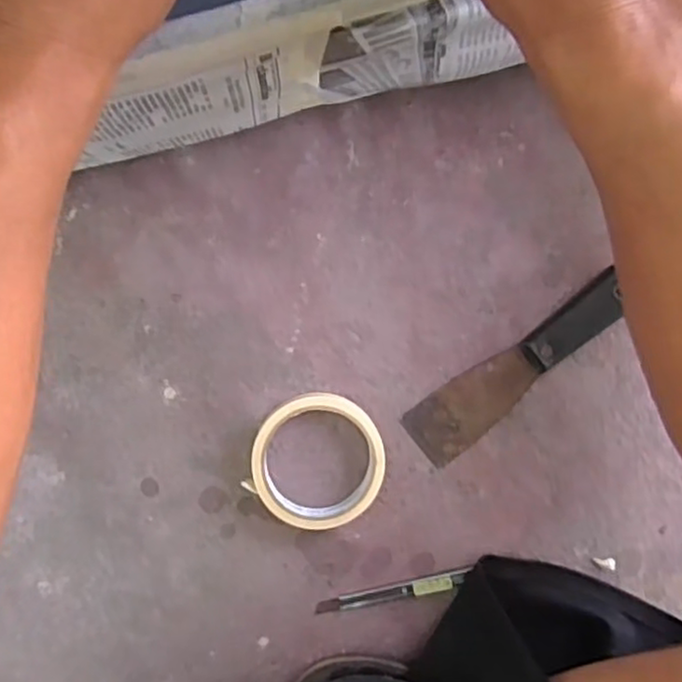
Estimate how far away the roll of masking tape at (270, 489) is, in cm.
47.9
